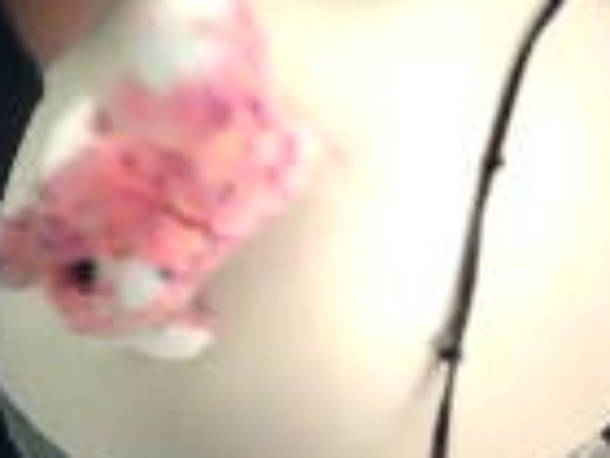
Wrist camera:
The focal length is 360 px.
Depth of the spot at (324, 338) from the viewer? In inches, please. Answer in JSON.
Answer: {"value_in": 8.4}
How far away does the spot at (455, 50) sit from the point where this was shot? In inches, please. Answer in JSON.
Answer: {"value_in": 7.8}
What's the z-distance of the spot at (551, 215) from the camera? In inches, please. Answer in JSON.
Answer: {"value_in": 8.0}
